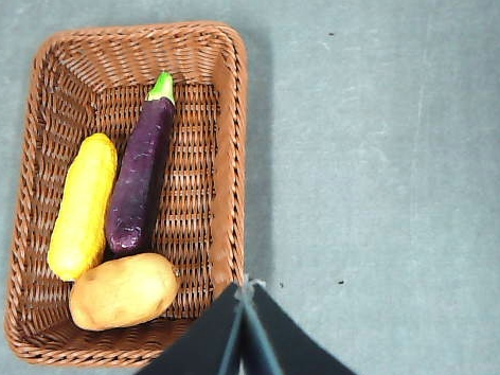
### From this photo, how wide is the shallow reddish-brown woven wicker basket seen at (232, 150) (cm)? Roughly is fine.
Looks like 19 centimetres.

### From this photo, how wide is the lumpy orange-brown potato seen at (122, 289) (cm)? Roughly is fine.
Looks like 5 centimetres.

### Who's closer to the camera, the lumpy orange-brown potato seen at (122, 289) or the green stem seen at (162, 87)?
Going with the lumpy orange-brown potato.

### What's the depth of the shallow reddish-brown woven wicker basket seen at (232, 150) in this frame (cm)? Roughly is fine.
The camera is 40 centimetres from the shallow reddish-brown woven wicker basket seen at (232, 150).

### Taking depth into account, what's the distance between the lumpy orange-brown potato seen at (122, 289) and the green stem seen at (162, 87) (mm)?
About 184 millimetres apart.

